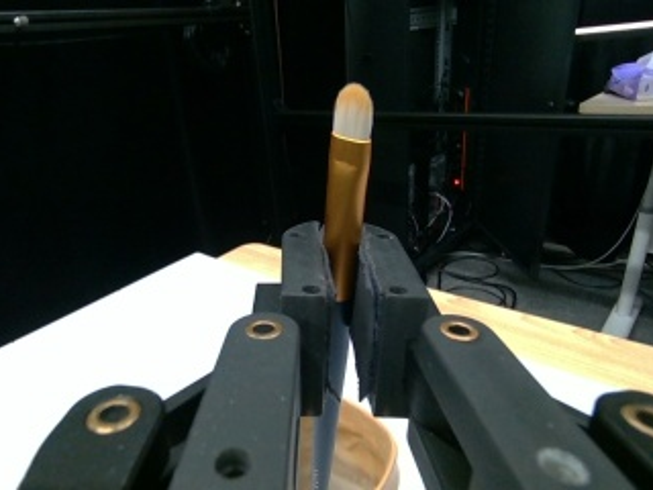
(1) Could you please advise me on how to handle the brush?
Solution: Grip it gently by the handle and keep the soft bristles from being pressed or bent.
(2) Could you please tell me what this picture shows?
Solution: A black robotic gripper holds a slim brush with a gold-coloured ferrule upright above a tan, round-rimmed container.
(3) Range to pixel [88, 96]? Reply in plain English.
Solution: Roughly 1.08 meters.
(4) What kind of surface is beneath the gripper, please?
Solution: A light wooden table with a white covering
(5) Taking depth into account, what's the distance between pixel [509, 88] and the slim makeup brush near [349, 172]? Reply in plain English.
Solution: About 1.71 meters apart.
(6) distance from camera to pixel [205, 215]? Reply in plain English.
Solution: Approximately 1.45 meters.
